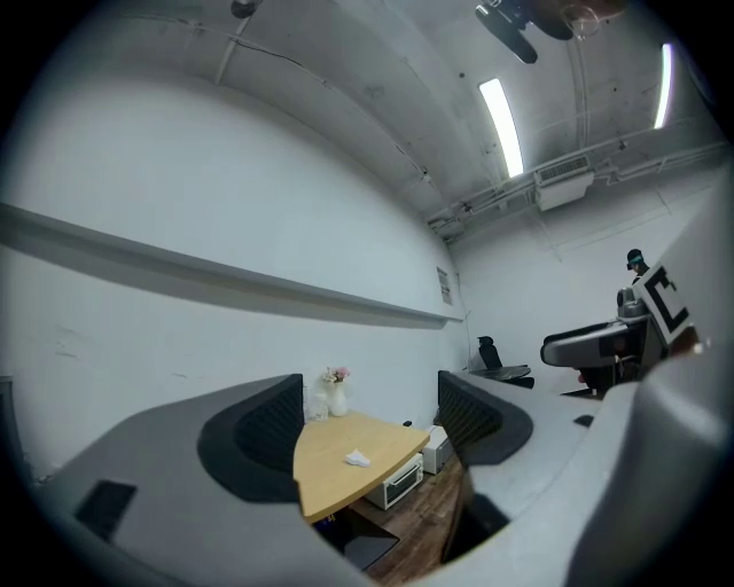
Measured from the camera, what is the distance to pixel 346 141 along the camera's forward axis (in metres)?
1.492

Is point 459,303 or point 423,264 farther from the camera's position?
point 459,303

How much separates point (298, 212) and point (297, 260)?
343mm

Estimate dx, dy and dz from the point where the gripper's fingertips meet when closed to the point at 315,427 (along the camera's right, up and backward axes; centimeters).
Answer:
(-28.1, -63.3, -61.2)

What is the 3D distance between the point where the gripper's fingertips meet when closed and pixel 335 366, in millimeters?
1074

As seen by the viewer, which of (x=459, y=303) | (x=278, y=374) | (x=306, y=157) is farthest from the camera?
(x=459, y=303)

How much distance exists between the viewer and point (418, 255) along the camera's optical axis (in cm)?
207.8

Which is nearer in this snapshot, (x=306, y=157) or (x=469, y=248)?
(x=306, y=157)

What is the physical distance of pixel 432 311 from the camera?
1.936 metres

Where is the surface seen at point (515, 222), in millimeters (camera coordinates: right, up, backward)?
(2579, 1222, -2415)

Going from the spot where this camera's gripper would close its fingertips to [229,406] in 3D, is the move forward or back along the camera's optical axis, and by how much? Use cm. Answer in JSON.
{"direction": "back", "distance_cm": 6.4}

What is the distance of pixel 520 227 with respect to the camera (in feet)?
7.707

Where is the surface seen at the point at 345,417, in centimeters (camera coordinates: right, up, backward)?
(-13.8, -72.3, -85.4)

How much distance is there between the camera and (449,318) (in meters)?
2.337

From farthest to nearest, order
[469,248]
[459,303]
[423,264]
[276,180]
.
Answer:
1. [469,248]
2. [459,303]
3. [423,264]
4. [276,180]

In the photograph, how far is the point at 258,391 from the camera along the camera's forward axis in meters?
0.061

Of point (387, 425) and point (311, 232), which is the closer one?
point (387, 425)

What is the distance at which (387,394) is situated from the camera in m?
1.296

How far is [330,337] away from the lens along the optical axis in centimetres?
110.7

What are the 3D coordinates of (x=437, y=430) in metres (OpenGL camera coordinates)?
(0.660, -1.362, -1.360)

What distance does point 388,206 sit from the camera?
189.8 cm

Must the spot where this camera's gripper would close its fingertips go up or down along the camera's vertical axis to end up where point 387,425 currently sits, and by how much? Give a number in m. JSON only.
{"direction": "down", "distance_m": 0.615}

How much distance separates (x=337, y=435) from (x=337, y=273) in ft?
2.925

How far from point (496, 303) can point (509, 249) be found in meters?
0.971

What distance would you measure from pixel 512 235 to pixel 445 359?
2.407 m

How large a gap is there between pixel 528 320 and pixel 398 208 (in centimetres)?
253.4

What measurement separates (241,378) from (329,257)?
0.842 m
